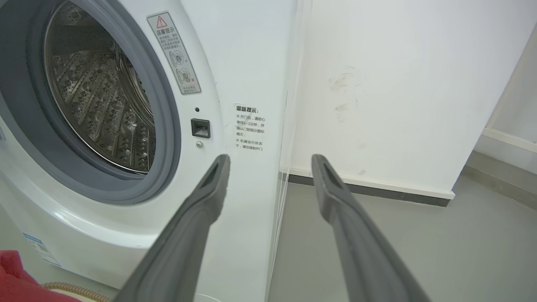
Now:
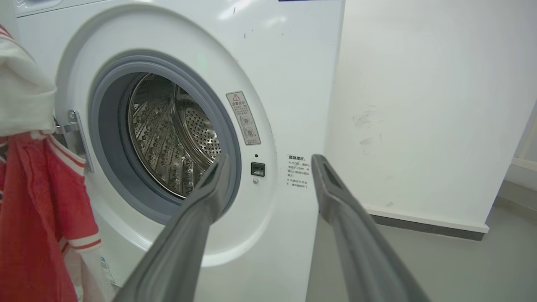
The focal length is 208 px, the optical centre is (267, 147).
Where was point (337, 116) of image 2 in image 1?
[312, 78]
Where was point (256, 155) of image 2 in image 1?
[196, 109]
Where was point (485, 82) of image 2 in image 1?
[467, 43]
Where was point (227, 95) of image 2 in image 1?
[148, 18]
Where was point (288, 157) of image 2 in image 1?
[236, 108]
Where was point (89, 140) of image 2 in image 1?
out of view
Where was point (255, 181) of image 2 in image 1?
[198, 144]
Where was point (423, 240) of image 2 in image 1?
[392, 207]
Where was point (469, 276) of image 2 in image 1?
[434, 240]
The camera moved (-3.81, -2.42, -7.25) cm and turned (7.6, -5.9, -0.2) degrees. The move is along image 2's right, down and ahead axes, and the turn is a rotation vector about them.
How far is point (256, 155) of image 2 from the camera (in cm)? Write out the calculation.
Same point in image 1: (196, 109)
Lens distortion: small
Corrected for the turn = (196, 109) rotated by (-7.6, 5.9, 0.2) degrees = (220, 137)
Disparity in x = 220 − 256 = -36 px
Pixels from centre = 220 − 267 = -47 px
Depth = (focal length × move right − pixels from centre × move ahead) / disparity = (208 × (-3.81) − (-47) × (-7.25)) / (-36) = (-792.48 − 340.75) / (-36) = -1133.23 / (-36) = 31.5 cm
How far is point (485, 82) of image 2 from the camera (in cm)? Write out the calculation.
Same point in image 1: (467, 43)
Lens distortion: too large to triangulate
Depth ≈ 65.7 cm
